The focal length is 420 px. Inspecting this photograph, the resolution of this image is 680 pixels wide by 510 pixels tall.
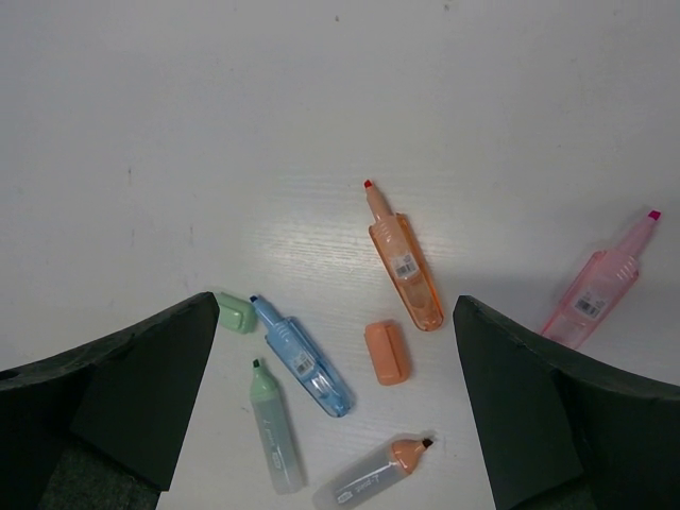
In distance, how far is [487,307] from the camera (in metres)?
0.13

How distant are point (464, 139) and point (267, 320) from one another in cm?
19.6

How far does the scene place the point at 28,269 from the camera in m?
0.42

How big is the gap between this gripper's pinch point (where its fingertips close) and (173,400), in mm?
59

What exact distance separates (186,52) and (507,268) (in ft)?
1.04

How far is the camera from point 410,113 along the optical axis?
0.975ft

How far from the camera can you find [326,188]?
316 mm

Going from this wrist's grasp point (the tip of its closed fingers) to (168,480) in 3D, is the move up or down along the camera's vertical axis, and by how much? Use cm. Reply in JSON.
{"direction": "down", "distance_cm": 4.4}

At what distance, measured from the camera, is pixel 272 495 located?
1.086 feet

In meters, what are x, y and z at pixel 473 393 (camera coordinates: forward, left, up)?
(0.128, -0.038, -0.044)

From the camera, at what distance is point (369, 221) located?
0.31 m

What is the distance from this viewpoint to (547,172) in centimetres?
26.9

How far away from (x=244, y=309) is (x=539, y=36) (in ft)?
0.93

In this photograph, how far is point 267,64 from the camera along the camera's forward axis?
33.3cm

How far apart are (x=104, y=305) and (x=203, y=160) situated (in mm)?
168

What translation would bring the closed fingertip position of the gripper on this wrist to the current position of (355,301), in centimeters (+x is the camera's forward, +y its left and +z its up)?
(16.0, -1.0, -1.7)

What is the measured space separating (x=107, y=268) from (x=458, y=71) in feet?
1.13

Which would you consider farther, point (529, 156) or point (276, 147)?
point (276, 147)

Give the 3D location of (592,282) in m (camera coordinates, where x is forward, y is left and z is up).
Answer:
(0.250, -0.147, -0.018)

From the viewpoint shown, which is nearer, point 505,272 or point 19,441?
point 19,441

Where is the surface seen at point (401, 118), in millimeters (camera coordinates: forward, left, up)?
(299, -37, 96)

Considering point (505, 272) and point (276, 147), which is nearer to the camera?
point (505, 272)

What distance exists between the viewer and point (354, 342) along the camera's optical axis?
12.18 inches

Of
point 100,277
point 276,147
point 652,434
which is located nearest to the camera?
point 652,434

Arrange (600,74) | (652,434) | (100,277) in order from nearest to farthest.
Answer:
(652,434), (600,74), (100,277)

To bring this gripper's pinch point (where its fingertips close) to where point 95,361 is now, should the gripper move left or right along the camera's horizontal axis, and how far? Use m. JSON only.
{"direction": "left", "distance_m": 0.047}
